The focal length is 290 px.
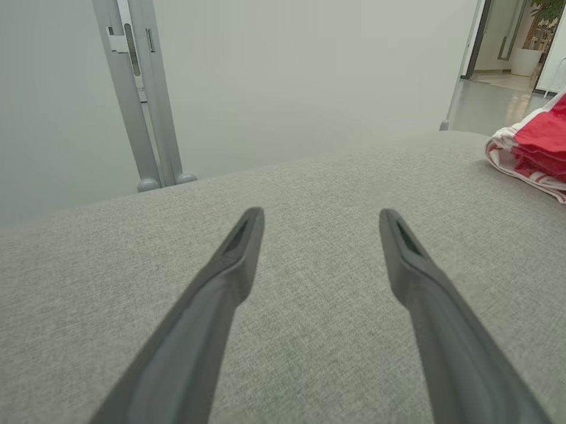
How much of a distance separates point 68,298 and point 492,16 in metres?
5.155

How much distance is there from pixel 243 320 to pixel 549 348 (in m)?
0.165

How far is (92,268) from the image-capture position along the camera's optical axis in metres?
0.194

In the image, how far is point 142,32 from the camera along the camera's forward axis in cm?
47.2

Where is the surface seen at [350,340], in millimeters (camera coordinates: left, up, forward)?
(-35, -66, 146)

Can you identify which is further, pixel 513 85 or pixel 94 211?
pixel 513 85

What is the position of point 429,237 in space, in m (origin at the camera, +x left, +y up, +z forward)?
(-0.114, -0.020, 0.214)

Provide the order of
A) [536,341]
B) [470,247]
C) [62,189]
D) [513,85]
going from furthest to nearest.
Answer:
[513,85], [62,189], [470,247], [536,341]

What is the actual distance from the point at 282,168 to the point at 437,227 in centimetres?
17.9

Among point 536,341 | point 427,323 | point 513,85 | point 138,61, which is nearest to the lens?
point 427,323

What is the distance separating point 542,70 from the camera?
3029mm

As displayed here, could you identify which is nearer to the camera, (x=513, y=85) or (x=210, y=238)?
(x=210, y=238)

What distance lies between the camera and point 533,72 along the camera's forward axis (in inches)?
141.23

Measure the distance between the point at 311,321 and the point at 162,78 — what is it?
1.702 ft

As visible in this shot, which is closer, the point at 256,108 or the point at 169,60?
the point at 169,60

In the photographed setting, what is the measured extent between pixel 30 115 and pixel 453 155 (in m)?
0.637

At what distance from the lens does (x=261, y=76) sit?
596mm

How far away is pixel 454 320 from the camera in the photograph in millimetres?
62

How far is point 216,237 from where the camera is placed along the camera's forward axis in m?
0.219

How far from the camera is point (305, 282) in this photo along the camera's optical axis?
0.585ft

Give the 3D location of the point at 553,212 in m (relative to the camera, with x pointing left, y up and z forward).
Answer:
(-0.264, -0.001, 0.250)

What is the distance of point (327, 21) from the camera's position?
606 millimetres

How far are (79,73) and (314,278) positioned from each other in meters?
0.516
